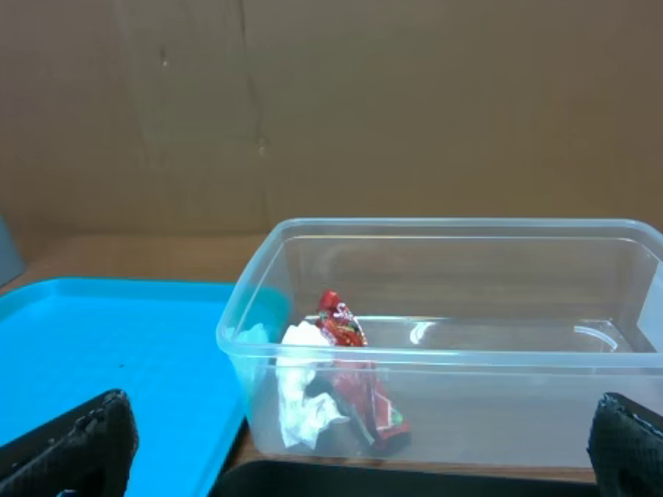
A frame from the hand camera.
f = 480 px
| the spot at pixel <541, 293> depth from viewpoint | 16.2 in |
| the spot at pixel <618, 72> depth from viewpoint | 19.7 in |
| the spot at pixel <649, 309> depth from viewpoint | 13.9 in |
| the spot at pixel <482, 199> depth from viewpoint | 23.1 in |
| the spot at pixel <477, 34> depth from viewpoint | 19.9 in |
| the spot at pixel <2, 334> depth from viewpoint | 18.2 in |
